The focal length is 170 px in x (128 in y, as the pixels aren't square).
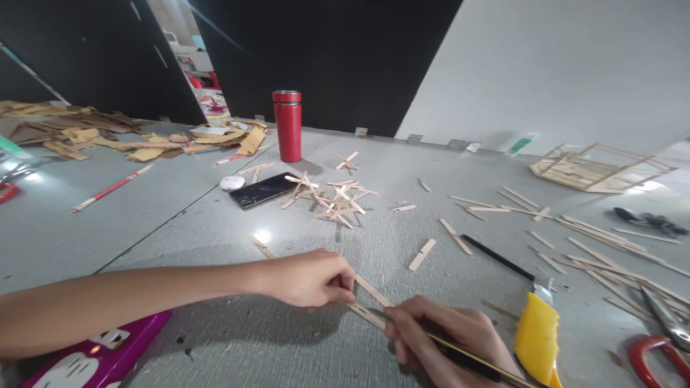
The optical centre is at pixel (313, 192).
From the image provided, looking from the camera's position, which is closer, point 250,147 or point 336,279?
point 336,279

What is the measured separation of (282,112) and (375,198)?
0.344 metres

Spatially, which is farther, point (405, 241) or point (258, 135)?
point (258, 135)

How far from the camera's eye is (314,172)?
19.28 inches

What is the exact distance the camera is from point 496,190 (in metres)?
0.461

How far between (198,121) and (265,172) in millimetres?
530

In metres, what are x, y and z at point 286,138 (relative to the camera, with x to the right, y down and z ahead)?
(-0.071, -0.192, 0.466)

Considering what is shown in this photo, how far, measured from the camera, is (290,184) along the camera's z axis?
0.426 meters

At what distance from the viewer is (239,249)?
0.933 ft

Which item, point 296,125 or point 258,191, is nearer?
point 258,191

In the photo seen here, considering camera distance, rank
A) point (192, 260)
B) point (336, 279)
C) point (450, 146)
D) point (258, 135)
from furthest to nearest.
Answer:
point (450, 146) > point (258, 135) > point (192, 260) > point (336, 279)

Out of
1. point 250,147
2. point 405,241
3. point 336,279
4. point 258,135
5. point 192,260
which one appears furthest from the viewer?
point 258,135

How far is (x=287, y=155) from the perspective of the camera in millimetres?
512

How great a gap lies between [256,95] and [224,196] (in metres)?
0.671

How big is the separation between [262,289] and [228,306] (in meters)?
0.108

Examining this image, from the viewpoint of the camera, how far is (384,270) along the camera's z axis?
266 mm

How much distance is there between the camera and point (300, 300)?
17.2 centimetres

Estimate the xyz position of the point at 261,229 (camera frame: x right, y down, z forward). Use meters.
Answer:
(-0.095, 0.090, 0.320)

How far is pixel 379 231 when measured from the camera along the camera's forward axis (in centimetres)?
32.6

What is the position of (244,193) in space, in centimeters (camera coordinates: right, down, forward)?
(-15.7, 0.3, 39.6)

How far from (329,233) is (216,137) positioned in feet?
1.978

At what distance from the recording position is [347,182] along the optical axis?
450 millimetres

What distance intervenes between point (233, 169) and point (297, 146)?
19.9 centimetres
